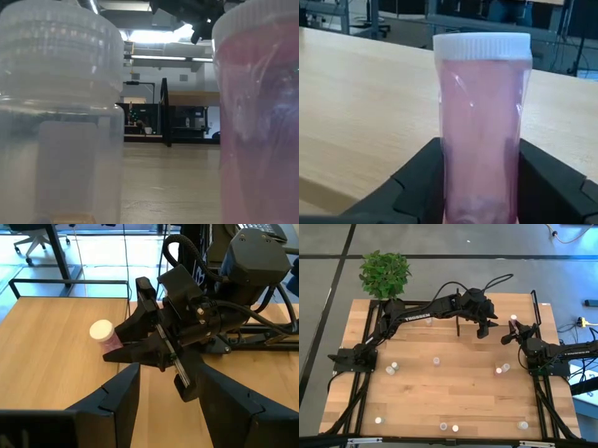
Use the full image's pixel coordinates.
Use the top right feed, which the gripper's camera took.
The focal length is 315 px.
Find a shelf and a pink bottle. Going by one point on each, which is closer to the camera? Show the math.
Shelf: at (310, 96), depth ≈ 18.4 cm
Pink bottle: at (481, 140), depth ≈ 8.2 cm
Depths: 8.2 < 18.4
Closer: pink bottle
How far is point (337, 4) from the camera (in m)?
3.409
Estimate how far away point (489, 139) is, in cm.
8.2
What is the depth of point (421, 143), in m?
0.146
